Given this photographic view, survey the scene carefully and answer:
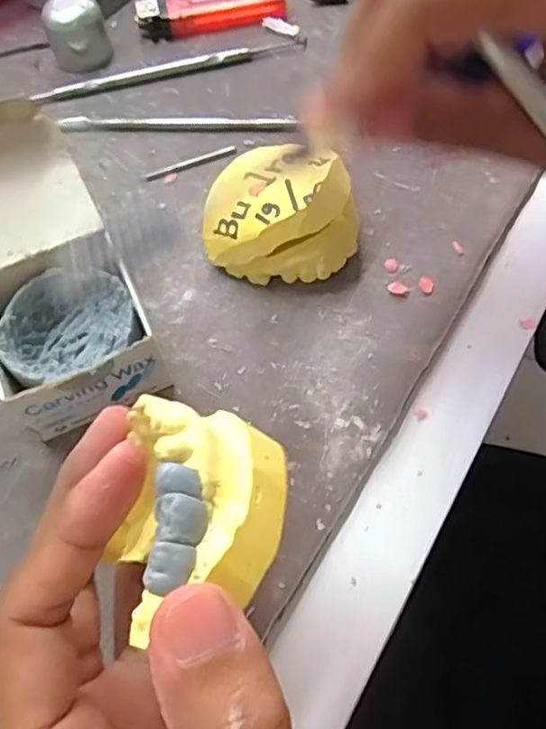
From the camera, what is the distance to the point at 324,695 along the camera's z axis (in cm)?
19.1

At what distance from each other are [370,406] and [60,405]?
112 millimetres

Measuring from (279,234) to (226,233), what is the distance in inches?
0.90

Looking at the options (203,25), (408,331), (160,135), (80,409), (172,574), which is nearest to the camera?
(172,574)

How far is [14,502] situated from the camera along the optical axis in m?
0.227

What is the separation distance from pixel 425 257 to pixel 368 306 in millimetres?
35

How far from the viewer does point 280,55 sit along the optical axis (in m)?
0.335

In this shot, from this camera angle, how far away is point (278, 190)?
24.5 centimetres

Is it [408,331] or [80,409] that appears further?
[408,331]

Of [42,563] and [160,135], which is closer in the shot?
[42,563]

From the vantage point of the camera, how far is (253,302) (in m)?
0.262

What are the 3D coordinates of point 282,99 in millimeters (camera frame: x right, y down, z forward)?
(5, -132, 322)

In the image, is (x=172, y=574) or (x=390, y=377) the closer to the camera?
(x=172, y=574)

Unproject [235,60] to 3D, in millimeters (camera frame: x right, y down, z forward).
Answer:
(-19, -157, 333)

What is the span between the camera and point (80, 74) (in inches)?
13.38

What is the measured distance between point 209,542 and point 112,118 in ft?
0.838

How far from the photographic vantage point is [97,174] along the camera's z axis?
0.301m

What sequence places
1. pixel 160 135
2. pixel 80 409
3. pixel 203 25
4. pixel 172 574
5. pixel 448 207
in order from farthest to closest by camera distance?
pixel 203 25, pixel 160 135, pixel 448 207, pixel 80 409, pixel 172 574

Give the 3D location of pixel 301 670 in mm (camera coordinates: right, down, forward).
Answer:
(9, 96, 194)

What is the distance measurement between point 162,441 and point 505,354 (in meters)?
0.161

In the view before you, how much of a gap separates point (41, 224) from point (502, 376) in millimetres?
184

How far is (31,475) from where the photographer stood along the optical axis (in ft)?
0.761

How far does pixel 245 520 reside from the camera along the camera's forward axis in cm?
13.0
